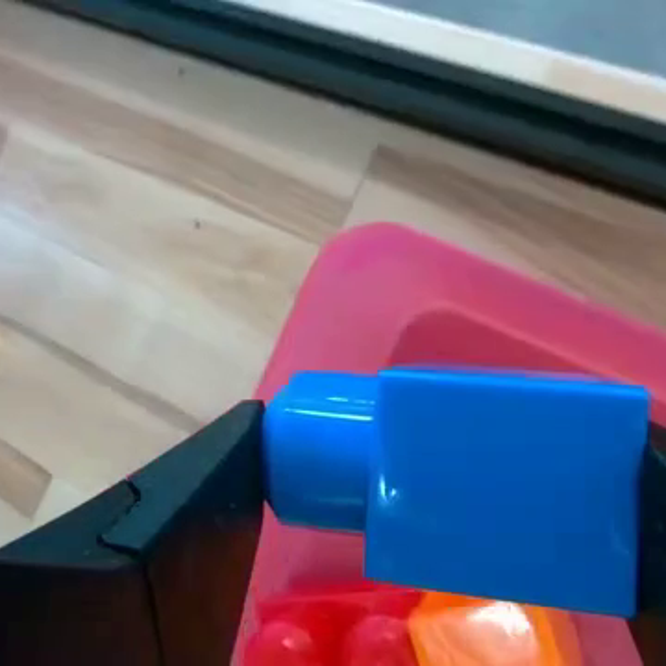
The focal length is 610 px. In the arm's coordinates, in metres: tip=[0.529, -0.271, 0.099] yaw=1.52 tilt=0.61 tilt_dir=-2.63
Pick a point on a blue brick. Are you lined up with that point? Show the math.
Blue brick: at (480, 485)
Going straight down, the gripper lands at: (433, 434)
Offset right in the picture ≈ 0.012 m
Offset up in the picture ≈ -0.007 m
Picture right, in the arm's axes = (cos(yaw), sin(yaw)) = (cos(1.52), sin(1.52)) = (0.051, 0.999)
Picture up, in the arm's axes = (-sin(yaw), cos(yaw)) = (-0.999, 0.051)
Move = offset right · picture right + offset up · picture up = 0.012 · (0.051, 0.999) + (-0.007) · (-0.999, 0.051) = (0.008, 0.012) m
Goal = tip + move = (0.529, -0.271) + (0.008, 0.012) = (0.537, -0.259) m
Distance to move = √(0.008² + 0.012²) = 0.014 m
Lined up (within 0.02 m)? 0.014 < 0.02, so yes
